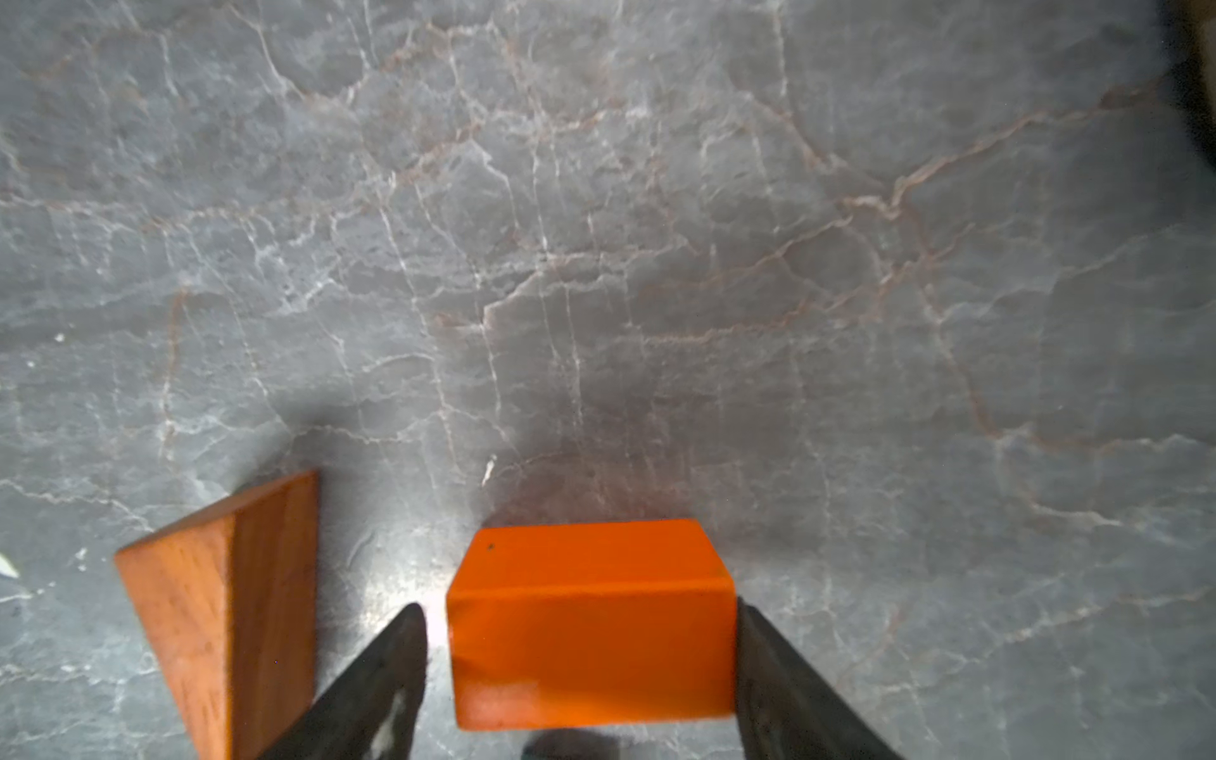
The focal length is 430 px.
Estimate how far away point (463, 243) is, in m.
0.106
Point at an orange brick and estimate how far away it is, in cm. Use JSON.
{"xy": [589, 613], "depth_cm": 8.4}
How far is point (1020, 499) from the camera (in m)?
0.116
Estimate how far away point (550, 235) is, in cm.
10.6
